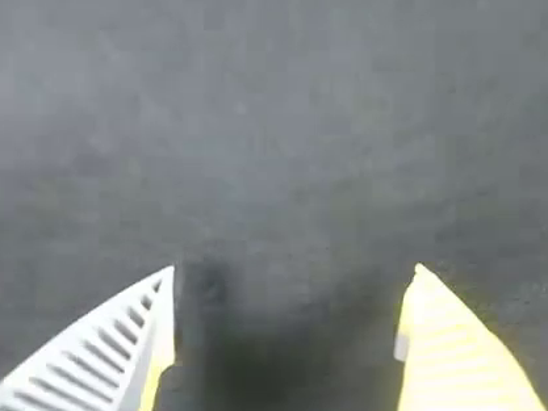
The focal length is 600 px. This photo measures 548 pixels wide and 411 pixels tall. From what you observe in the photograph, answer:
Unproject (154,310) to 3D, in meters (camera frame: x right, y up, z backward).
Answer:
(-0.023, -0.020, -0.112)

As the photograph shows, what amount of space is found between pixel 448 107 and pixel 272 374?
8.1 cm

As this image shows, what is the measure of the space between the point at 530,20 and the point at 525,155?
0.031m

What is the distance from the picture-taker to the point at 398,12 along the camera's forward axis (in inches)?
5.42

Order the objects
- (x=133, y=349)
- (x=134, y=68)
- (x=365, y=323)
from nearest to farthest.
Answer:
(x=133, y=349)
(x=134, y=68)
(x=365, y=323)

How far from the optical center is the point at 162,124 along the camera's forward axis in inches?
5.56

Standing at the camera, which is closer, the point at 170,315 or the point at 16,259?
the point at 170,315

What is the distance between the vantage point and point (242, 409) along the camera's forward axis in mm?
164

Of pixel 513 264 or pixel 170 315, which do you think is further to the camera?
pixel 513 264

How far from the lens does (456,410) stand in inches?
3.59

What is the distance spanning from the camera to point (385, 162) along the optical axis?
148 millimetres

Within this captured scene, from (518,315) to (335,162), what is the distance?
0.204 ft

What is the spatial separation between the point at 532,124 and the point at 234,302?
0.084 m

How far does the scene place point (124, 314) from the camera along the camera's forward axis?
0.110m

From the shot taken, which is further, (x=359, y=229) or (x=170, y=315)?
(x=359, y=229)

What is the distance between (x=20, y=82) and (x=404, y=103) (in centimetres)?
9.1

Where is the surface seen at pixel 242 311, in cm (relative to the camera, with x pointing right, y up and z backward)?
(-0.8, -2.8, -15.6)

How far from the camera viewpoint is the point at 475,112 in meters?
0.145

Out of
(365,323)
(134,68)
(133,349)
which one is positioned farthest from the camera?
(365,323)

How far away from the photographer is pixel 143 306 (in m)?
0.115

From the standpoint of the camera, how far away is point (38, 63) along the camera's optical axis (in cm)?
13.5

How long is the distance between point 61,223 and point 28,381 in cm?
6.4

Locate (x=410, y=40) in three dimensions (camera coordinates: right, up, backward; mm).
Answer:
(31, 38, -140)
